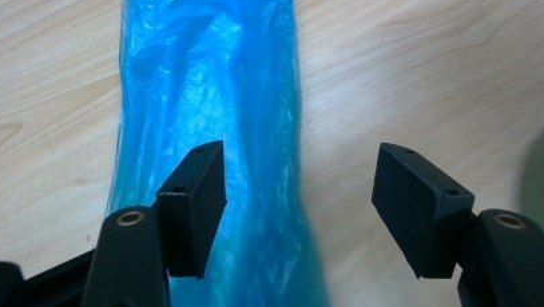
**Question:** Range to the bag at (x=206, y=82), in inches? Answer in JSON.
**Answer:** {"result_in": 6.9}

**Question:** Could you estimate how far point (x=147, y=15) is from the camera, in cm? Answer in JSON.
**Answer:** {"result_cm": 19.4}

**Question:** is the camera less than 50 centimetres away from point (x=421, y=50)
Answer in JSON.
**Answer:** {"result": true}

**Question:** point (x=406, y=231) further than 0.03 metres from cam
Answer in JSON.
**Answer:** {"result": true}

